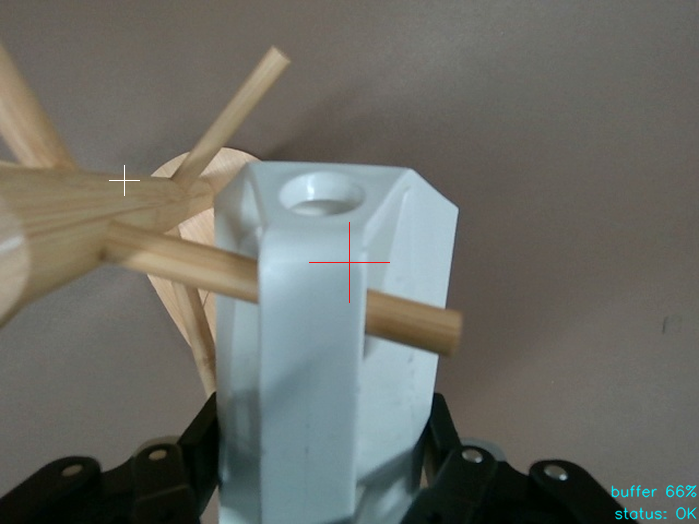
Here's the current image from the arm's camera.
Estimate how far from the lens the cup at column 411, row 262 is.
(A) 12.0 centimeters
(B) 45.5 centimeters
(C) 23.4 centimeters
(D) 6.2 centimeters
(A)
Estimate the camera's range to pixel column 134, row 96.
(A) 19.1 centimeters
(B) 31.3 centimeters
(B)
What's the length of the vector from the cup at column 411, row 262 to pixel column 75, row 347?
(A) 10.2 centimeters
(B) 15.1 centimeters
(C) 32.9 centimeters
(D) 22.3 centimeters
(C)
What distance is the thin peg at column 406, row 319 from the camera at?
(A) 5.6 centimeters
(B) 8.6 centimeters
(B)
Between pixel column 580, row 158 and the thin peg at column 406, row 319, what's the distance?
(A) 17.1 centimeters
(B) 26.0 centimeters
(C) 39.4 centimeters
(C)
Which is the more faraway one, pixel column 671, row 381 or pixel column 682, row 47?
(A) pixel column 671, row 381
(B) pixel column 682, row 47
(A)
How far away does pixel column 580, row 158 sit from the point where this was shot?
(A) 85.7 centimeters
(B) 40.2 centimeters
(B)
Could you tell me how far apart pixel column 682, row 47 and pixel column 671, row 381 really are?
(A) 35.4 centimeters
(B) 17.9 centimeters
(A)
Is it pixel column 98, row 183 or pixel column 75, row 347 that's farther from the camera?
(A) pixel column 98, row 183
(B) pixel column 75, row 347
(B)
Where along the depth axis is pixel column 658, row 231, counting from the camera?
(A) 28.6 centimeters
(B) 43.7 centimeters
(B)
